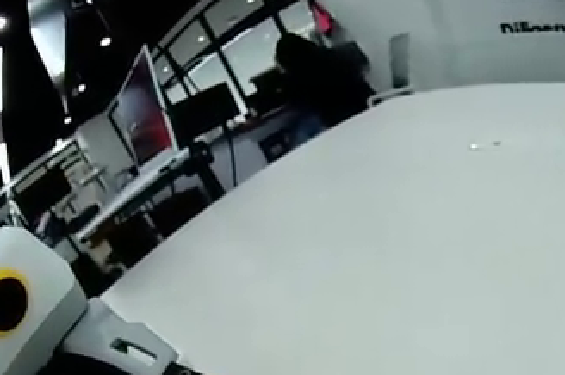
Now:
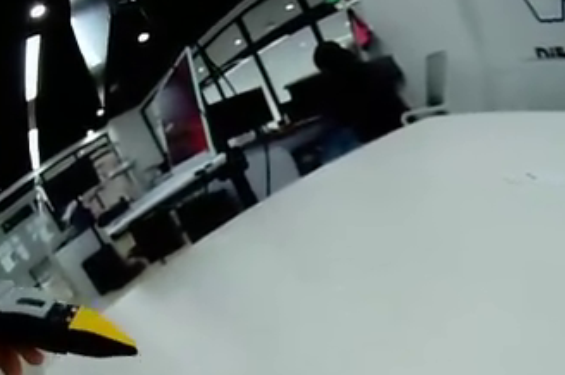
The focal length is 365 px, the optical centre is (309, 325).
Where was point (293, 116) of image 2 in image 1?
[260, 108]
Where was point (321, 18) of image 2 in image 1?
[282, 8]
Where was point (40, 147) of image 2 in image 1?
[9, 160]
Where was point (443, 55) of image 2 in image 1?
[407, 37]
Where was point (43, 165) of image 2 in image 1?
[14, 179]
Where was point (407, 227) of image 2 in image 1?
[375, 205]
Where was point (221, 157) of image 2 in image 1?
[184, 152]
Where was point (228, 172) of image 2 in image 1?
[193, 167]
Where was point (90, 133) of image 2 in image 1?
[59, 142]
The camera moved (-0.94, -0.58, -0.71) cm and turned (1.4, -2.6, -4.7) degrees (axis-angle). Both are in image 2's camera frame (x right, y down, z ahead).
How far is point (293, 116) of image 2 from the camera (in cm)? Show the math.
Same point in image 1: (260, 108)
Lens distortion: too large to triangulate
Depth by eye ≈ 214.0 cm
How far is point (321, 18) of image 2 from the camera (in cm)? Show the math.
Same point in image 1: (282, 8)
Lens distortion: too large to triangulate
Depth by eye ≈ 228.3 cm
